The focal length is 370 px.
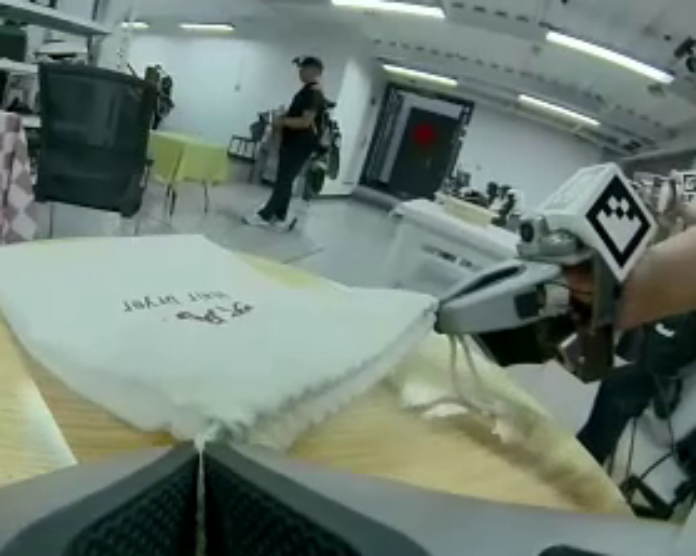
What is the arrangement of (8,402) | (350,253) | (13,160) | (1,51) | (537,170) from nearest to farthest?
(8,402) < (13,160) < (1,51) < (350,253) < (537,170)

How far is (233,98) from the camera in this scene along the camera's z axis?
17.141 feet

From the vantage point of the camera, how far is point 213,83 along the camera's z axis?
202.37 inches

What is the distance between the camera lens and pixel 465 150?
6027mm

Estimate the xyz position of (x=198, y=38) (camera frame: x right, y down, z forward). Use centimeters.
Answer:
(-205.3, -378.9, 493.7)

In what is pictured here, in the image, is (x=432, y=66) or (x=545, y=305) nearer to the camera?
(x=545, y=305)

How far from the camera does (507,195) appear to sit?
5846mm

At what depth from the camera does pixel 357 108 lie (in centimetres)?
568.7

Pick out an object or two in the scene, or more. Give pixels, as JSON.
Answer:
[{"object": "bag", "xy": [188, 320]}]

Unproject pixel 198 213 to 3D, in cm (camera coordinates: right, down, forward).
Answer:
(-136.5, -62.0, 330.8)

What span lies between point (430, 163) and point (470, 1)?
2.526m

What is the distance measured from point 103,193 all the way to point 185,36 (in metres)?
5.171

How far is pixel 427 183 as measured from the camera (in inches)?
238.86

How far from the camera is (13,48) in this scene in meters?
1.550

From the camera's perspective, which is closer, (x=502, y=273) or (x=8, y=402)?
(x=8, y=402)

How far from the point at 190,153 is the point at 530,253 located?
298.2 cm

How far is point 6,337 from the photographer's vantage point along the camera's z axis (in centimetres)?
15.8

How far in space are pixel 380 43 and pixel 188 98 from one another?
10.219 feet
